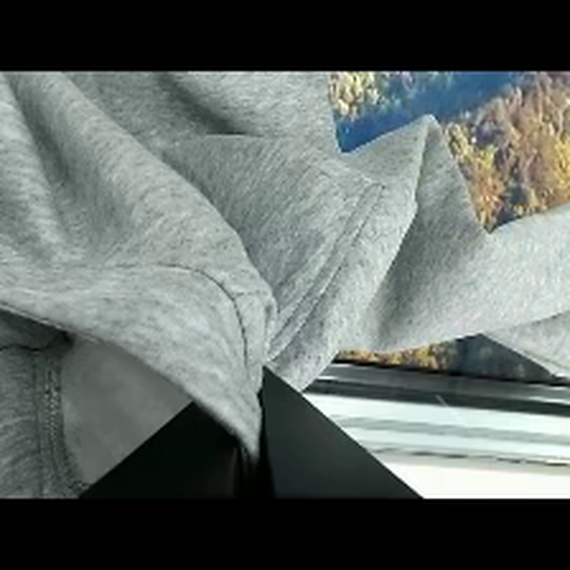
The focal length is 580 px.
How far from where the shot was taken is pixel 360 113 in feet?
1.102

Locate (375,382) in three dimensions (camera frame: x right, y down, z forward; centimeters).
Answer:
(8.5, 4.4, 38.9)

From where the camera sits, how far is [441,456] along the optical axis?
16.18 inches

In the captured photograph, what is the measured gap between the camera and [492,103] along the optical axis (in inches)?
13.64

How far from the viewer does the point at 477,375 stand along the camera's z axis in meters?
0.398

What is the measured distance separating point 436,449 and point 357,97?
0.241 m

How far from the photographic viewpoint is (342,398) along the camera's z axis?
389 mm

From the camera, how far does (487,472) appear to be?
41.9 centimetres

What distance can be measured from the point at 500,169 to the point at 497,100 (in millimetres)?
40

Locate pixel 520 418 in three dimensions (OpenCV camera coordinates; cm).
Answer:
(19.0, 7.1, 40.7)

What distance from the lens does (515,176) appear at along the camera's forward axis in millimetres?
360

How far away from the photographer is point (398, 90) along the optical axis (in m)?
0.337

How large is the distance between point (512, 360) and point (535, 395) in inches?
1.28

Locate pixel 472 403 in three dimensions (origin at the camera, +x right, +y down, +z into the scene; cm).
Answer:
(15.4, 6.0, 40.1)

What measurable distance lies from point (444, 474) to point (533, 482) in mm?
69

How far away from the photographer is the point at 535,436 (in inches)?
16.26

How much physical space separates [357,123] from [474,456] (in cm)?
24.5
